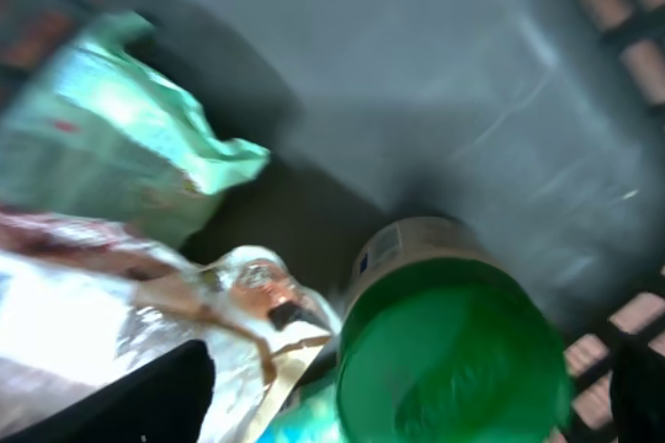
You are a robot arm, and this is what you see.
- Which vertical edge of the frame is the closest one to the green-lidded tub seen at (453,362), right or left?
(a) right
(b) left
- (a) right
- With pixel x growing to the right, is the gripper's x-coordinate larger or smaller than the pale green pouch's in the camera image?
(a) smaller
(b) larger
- (b) larger
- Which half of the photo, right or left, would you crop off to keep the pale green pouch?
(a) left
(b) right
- (b) right
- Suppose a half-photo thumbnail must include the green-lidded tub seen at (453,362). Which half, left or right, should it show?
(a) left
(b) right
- (b) right
